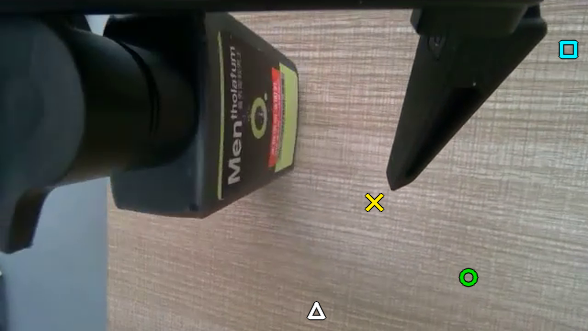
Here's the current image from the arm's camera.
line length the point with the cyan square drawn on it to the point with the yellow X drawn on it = 11.6 cm
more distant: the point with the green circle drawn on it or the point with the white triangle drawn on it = the point with the white triangle drawn on it
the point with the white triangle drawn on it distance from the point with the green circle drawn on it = 9.1 cm
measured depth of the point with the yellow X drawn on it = 17.4 cm
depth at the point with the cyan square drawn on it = 14.0 cm
